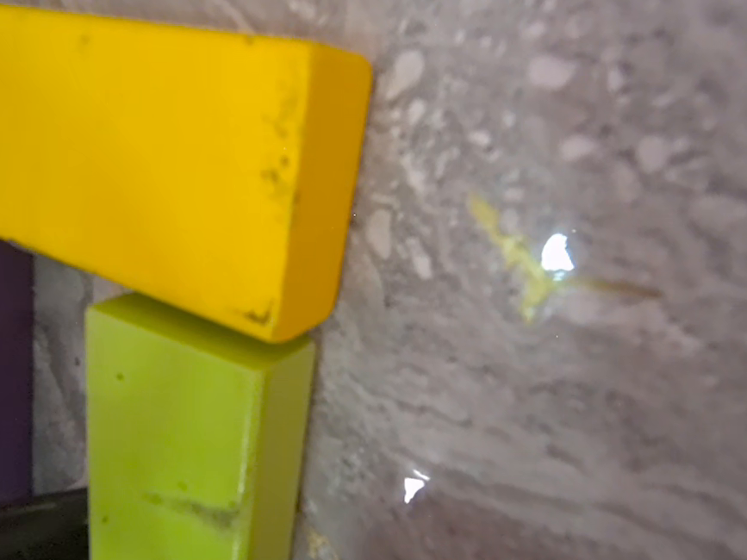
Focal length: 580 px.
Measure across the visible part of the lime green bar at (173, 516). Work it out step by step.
Physical size: about 3.2 cm
Edge pixels: (89, 506), (291, 531)
Size in pixels = sqrt((291 - 89)^2 + (531 - 506)^2) = 204 px
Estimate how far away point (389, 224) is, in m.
0.071
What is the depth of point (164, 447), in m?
0.079
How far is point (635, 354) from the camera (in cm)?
6.1
